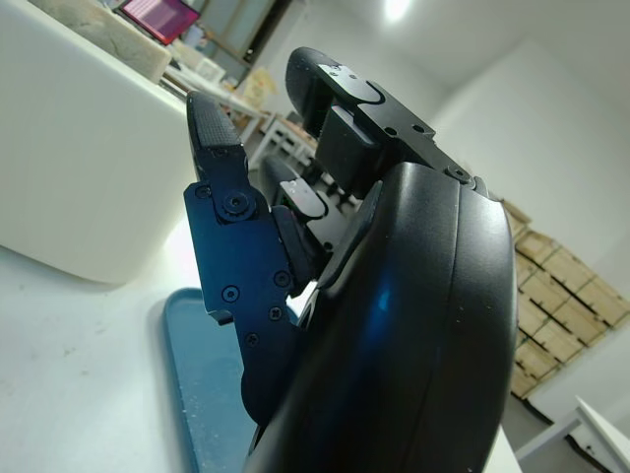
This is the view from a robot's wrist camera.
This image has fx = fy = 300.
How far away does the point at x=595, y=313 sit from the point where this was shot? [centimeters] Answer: 290.6 centimeters
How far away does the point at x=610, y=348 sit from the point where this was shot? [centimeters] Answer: 289.2 centimeters
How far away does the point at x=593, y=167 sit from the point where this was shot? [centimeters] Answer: 320.4 centimeters
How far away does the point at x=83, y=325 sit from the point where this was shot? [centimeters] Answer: 20.8 centimeters
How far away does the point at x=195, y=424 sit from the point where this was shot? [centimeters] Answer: 20.2 centimeters
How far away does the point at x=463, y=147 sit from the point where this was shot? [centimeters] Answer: 366.7 centimeters
